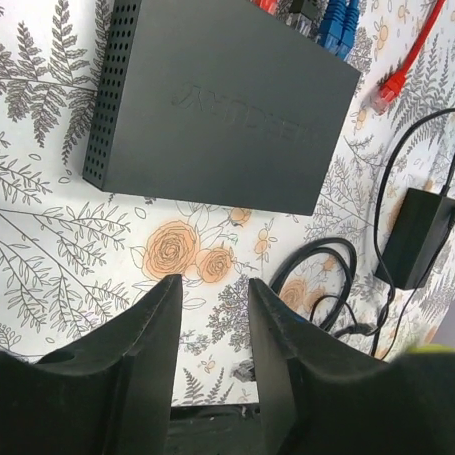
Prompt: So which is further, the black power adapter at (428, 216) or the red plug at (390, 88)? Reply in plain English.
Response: Of the black power adapter at (428, 216) and the red plug at (390, 88), the more remote from the camera is the black power adapter.

